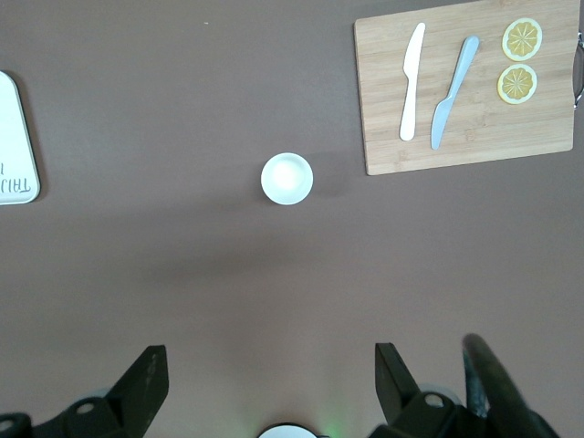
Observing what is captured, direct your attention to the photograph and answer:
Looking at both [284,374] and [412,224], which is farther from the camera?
[284,374]

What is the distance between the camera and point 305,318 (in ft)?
2.154

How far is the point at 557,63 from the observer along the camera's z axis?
0.539 metres

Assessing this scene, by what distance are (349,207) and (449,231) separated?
0.179 m

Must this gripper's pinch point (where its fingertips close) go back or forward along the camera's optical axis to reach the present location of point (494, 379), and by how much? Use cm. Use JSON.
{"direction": "back", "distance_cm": 6.3}

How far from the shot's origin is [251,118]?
58.3cm

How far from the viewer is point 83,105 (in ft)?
1.916

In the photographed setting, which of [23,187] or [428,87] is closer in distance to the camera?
[428,87]

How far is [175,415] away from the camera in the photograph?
70.9 centimetres

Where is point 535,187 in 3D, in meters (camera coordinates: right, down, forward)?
(0.408, -0.056, 0.591)

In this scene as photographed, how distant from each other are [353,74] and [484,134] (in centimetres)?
23.1

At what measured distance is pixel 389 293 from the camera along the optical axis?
0.642m

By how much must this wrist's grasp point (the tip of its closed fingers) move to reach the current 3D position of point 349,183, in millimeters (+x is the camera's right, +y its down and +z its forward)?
(104, -122, 438)

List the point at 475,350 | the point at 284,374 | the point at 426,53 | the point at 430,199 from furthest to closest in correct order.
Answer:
the point at 284,374, the point at 430,199, the point at 426,53, the point at 475,350

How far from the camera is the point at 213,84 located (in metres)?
0.573

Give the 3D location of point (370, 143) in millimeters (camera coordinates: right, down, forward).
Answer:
(123, -124, 572)

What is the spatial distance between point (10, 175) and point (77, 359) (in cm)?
36.6

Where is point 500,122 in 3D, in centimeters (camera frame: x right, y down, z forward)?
(33.0, -15.6, 55.9)

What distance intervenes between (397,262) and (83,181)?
57.0 centimetres

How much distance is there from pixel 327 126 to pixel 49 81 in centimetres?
46.4

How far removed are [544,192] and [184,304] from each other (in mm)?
663

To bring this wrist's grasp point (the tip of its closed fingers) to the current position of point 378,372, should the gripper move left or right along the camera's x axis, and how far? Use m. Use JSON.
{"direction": "right", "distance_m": 0.046}

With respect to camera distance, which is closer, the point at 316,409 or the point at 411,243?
the point at 411,243

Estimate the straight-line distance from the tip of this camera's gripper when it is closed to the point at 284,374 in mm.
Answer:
572

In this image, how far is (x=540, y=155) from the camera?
1.899 feet

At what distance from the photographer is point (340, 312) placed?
25.67 inches

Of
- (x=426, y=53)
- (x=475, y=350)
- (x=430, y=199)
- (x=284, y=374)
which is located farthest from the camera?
(x=284, y=374)
